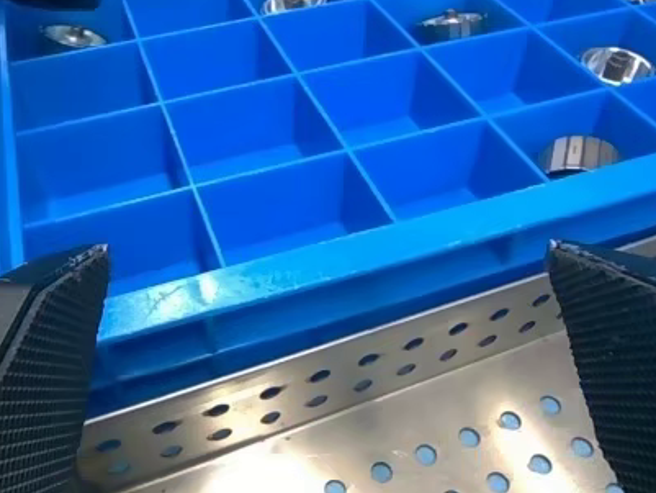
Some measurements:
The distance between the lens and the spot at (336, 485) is 7.7 inches.
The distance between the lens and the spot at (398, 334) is 7.3 inches.
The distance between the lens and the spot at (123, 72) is 10.2 inches.
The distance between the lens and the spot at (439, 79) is 10.2 inches.
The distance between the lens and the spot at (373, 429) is 8.1 inches.
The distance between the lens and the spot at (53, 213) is 9.2 inches.
